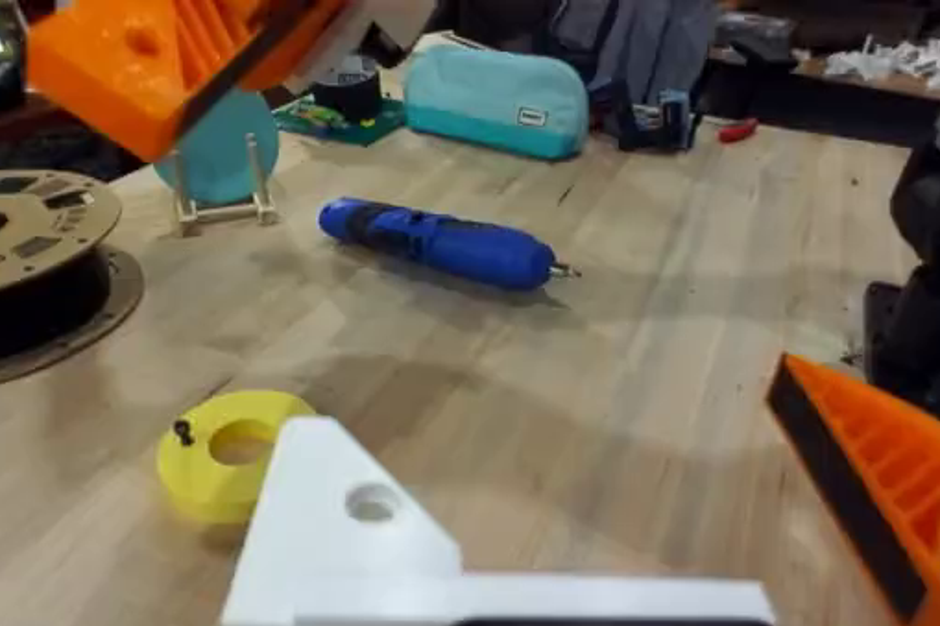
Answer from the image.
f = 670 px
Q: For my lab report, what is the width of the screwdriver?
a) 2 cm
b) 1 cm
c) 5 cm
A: c)
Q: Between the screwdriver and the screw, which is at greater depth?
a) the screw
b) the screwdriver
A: b)
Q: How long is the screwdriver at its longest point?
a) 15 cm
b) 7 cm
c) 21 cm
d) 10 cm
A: c)
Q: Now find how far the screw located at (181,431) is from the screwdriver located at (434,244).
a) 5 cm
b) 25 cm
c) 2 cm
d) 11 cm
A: b)
